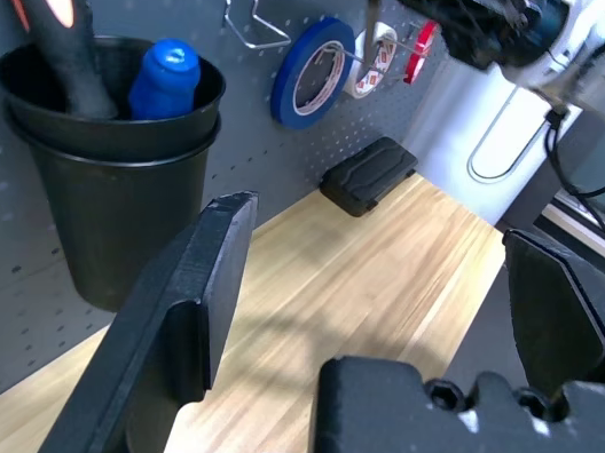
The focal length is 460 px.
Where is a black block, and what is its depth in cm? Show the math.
Position in the image: (368, 175)
Endpoints: (351, 155), (386, 195)
Span in pixels = sqrt((386 - 351)**2 + (195 - 155)**2) = 53 px
Actual span ~ 8.6 cm
Distance = focal length * actual span / span in pixels = 460 * 8.6 / 53 = 74.6 cm
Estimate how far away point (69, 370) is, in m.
0.37
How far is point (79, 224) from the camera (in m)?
0.18
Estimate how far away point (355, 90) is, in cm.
51.1
